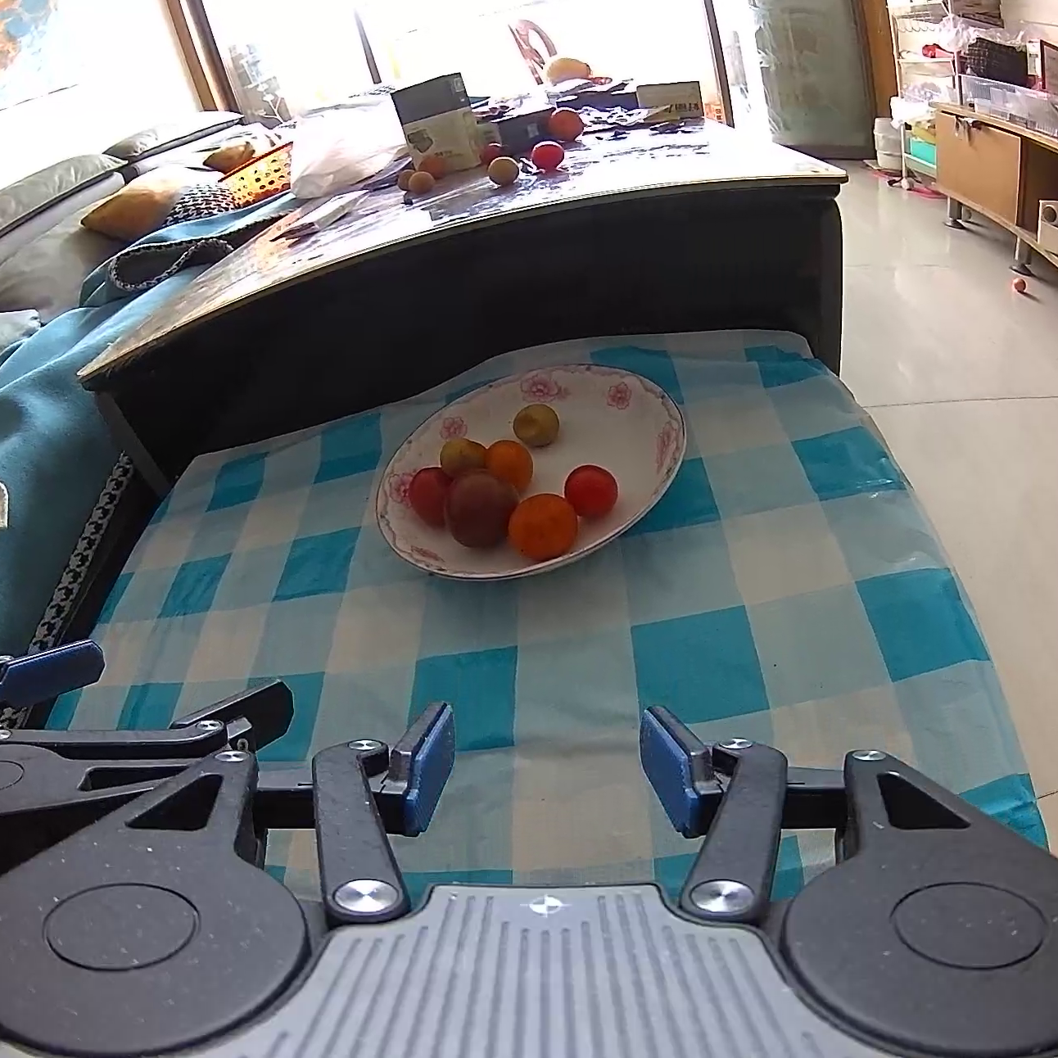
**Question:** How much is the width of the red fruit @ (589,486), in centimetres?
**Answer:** Best guess: 2.8 cm.

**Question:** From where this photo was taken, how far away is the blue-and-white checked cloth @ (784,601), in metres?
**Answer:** The depth is 0.271 m.

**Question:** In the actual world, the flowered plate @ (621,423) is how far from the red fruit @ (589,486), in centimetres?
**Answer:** Estimated: 7.6 cm.

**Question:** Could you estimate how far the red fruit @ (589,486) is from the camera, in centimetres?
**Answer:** Looks like 31.3 cm.

